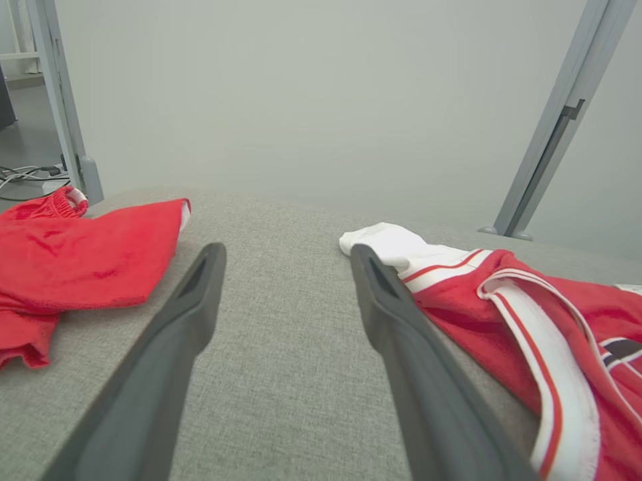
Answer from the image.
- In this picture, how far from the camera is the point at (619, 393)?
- Approximately 16.7 cm.
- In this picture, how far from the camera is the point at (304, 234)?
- Approximately 35.0 cm.
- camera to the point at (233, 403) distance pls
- Approximately 18.3 cm.
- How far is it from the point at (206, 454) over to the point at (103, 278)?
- Approximately 13.4 cm.
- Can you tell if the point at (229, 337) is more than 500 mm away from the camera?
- No.
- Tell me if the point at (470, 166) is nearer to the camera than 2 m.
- Yes.
